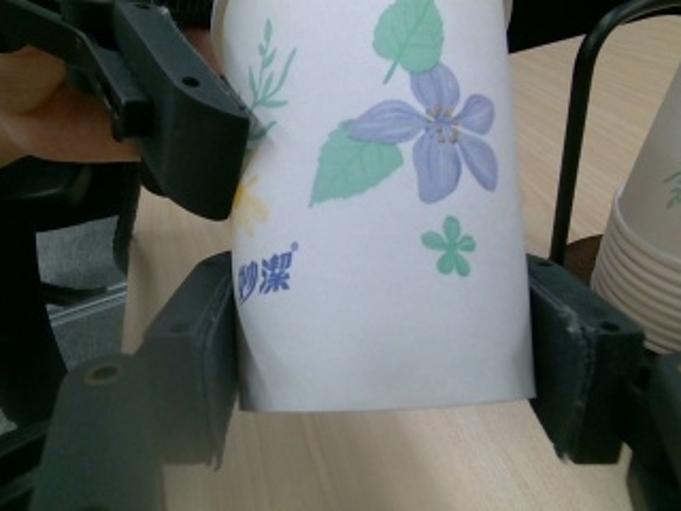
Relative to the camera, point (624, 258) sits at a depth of 18.2 centimetres.
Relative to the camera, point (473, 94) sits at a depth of 6.9 centimetres.
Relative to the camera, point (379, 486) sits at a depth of 17.3 centimetres.
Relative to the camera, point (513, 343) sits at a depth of 7.0 centimetres.
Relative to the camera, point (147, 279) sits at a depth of 28.7 centimetres.
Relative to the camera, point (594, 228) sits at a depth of 26.4 centimetres.
